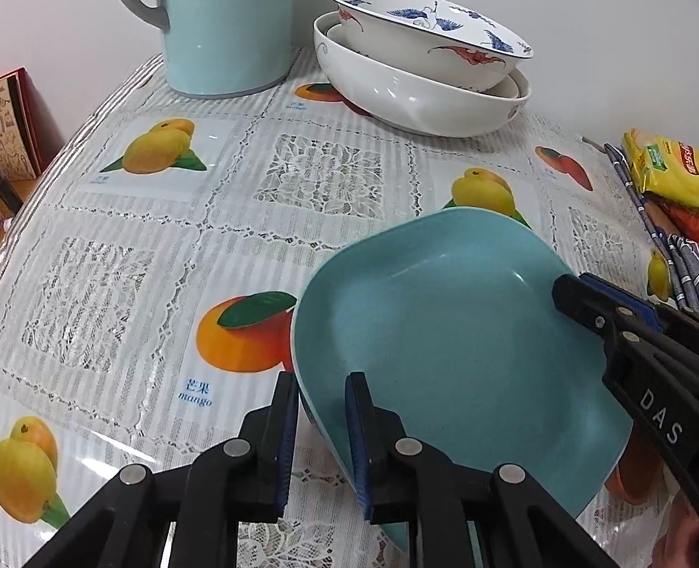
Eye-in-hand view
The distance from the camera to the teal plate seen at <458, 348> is 6.1 inches.
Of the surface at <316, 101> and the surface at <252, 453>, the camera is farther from the surface at <316, 101>.
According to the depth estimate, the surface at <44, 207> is 6.7 inches from the camera.
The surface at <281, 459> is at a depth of 2.8 inches.
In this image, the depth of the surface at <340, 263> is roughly 5.9 inches.
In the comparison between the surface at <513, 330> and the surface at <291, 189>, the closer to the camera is the surface at <513, 330>.
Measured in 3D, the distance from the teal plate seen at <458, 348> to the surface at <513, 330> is 1.3 inches.
